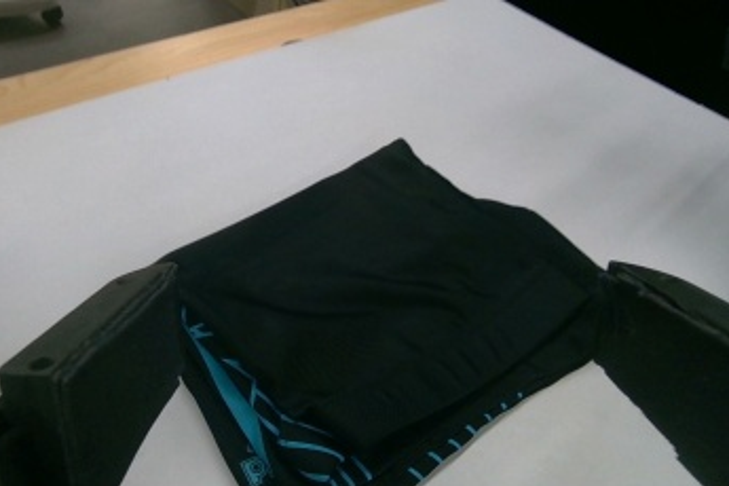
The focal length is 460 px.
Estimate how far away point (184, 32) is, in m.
1.59
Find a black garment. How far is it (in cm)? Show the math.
Pixel: (391, 301)
Endpoints: (207, 415), (563, 239)
Size in pixels = sqrt((563 - 207)**2 + (415 - 239)**2) = 397 px
Real size ~ 21.0 cm
Depth = focal length * real size / size in pixels = 460 * 21.0 / 397 = 24.3 cm
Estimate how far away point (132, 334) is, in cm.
7.2
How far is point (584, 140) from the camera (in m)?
0.37
